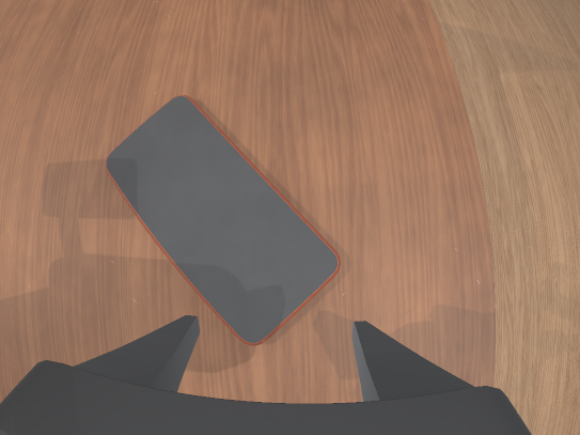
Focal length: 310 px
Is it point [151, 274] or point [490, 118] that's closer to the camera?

Point [151, 274]

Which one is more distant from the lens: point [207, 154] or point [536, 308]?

Point [536, 308]

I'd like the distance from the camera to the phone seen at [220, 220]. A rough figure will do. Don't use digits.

Seventeen centimetres

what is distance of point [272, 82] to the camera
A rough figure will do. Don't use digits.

Twenty centimetres

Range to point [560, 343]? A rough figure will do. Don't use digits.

Ninety-nine centimetres

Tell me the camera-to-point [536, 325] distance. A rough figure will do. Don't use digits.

One hundred one centimetres

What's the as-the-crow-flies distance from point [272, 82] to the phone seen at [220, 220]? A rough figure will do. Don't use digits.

Ten centimetres

